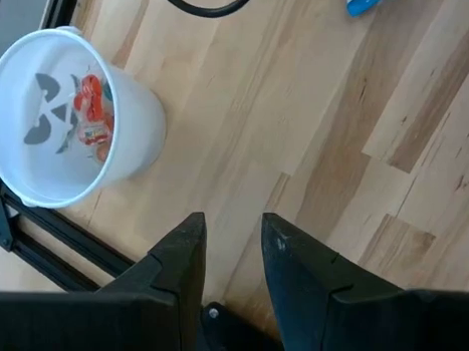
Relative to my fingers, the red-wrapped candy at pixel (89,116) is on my left.
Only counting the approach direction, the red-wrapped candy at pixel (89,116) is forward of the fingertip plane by 227 mm.
